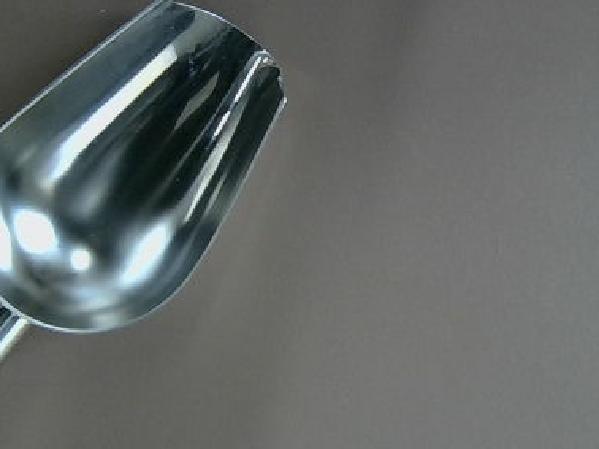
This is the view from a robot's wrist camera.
What's the range from the camera to pixel (162, 348) in cm?

34.0

Looking at this photo, what's the depth of pixel (431, 167) in cm?

32.2

Compute the depth of pixel (347, 359) in camera coordinates. Report lengths in cm.

33.1

Give me the depth of pixel (320, 438). Report lengths in cm.

33.4

